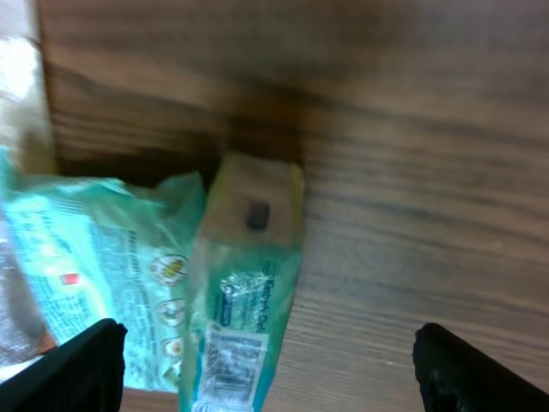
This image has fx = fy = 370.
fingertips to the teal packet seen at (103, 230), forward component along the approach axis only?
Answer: 2.9cm
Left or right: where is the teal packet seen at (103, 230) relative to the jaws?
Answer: Left
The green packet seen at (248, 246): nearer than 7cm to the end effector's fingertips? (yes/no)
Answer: Yes
